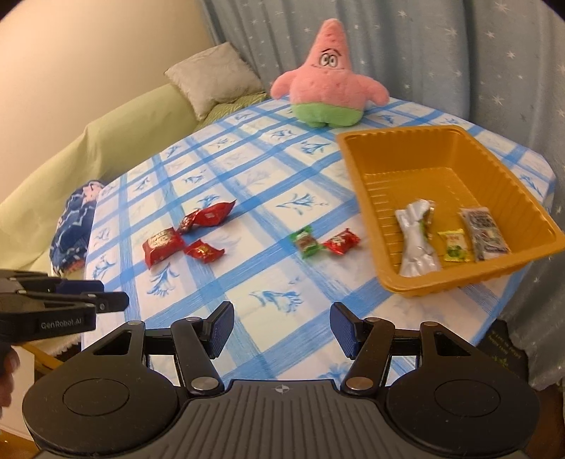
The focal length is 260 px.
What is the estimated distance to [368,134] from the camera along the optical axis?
1.130 ft

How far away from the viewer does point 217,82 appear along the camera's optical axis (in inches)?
46.43

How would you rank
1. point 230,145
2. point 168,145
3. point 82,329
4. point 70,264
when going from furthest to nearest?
point 168,145 → point 70,264 → point 230,145 → point 82,329

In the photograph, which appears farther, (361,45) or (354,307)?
(361,45)

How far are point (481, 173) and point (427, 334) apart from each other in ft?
1.062

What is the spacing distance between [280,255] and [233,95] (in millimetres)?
1247

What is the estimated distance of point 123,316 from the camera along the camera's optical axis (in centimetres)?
29.8

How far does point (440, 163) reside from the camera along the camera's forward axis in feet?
1.152

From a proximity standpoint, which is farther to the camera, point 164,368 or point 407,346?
point 164,368

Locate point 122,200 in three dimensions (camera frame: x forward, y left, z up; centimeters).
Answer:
(53.9, 37.9, 10.4)

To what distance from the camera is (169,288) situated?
0.315 metres

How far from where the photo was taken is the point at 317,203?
366 mm

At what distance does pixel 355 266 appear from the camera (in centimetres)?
27.7

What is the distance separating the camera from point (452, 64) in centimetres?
40.3

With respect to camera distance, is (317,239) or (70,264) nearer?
(317,239)

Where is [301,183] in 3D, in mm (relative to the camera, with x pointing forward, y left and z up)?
(407, -31, 95)

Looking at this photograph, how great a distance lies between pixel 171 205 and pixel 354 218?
0.327 metres

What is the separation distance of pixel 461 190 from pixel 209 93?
1.279 metres

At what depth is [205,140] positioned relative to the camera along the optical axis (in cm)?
64.8

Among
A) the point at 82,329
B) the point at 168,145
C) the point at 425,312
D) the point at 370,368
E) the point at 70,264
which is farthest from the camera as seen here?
the point at 168,145

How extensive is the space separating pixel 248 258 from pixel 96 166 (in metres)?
1.358

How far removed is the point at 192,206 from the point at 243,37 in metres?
1.282

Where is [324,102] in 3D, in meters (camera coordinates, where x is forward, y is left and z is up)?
(0.460, -0.083, 0.278)
